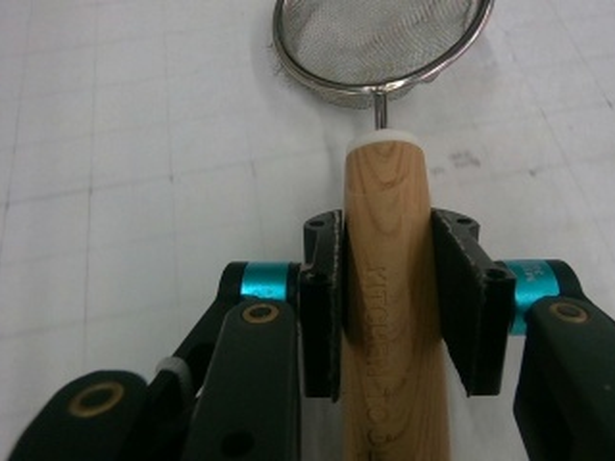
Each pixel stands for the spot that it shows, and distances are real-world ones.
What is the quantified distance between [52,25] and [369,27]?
11.4cm

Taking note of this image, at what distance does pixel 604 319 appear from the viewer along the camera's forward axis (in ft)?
0.197

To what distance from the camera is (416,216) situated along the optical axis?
0.290 ft

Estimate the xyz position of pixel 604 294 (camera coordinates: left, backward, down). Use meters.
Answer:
(-0.081, -0.106, 0.018)

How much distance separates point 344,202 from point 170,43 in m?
0.099

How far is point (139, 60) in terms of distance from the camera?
0.149 m

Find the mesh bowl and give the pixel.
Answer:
(373, 37)

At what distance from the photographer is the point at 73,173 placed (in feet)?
0.432

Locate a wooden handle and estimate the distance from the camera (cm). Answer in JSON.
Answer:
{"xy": [385, 193], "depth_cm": 9.0}

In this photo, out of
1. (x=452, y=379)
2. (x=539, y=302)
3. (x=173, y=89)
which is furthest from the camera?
(x=173, y=89)

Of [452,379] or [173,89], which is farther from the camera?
[173,89]

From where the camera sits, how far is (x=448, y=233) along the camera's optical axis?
0.265ft

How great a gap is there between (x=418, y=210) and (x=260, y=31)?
10.0 cm

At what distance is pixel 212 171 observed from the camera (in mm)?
129

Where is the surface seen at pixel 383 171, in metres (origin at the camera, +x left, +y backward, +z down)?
(-0.017, -0.092, -0.013)

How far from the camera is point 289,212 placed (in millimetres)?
122

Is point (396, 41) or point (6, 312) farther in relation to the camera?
point (396, 41)

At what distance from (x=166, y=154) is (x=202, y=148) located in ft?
0.037

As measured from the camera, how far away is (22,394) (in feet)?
0.351
